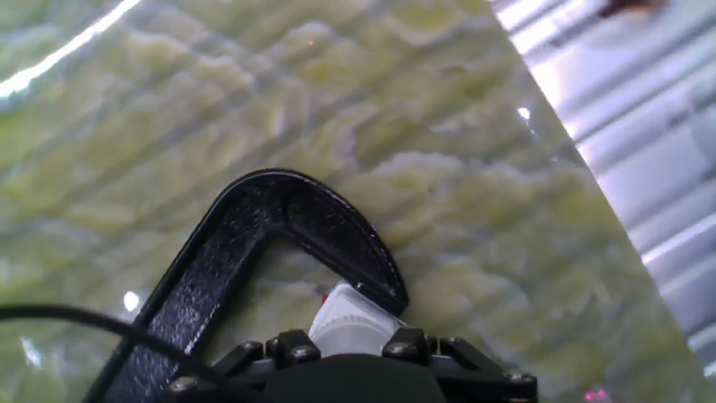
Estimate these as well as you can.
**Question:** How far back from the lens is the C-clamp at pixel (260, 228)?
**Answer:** 32 centimeters.

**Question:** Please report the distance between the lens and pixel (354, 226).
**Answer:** 31 centimeters.

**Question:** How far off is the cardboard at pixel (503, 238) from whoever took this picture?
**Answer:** No cardboard in this image.

